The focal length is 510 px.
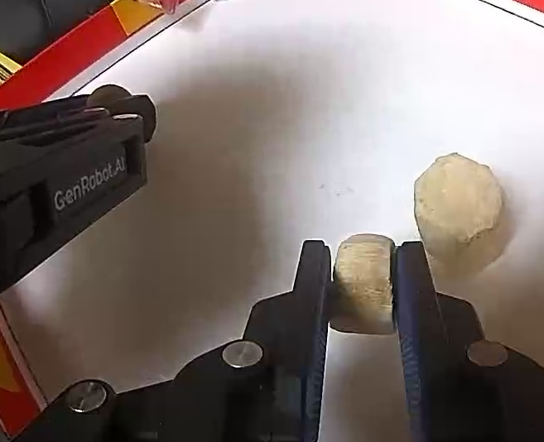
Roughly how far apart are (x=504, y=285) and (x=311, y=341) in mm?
86

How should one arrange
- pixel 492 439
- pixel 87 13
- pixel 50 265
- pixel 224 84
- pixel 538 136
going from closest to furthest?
pixel 492 439 → pixel 538 136 → pixel 50 265 → pixel 224 84 → pixel 87 13

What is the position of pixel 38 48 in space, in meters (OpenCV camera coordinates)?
(-0.474, -0.315, 0.890)

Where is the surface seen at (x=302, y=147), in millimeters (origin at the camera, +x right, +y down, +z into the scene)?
(11, -28, 190)

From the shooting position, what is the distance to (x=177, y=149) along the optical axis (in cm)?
20.7

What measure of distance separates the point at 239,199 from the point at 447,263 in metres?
0.077

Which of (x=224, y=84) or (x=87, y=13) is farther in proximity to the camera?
(x=87, y=13)

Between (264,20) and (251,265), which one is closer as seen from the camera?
(251,265)

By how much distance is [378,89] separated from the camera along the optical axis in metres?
0.196

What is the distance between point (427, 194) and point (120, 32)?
189mm

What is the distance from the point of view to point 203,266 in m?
0.174

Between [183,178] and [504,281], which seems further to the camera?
[183,178]

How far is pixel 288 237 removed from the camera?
17.1 centimetres

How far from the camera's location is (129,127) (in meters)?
0.121

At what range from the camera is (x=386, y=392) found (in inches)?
5.36

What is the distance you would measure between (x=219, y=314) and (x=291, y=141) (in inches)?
2.86

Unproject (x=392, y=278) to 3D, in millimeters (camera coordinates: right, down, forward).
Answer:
(25, 13, 105)

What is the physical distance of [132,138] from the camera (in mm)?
118

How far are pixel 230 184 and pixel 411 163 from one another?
0.067m

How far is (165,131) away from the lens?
21.5cm

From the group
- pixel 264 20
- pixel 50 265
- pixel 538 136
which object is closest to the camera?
pixel 538 136

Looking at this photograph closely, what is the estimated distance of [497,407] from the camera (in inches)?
2.47
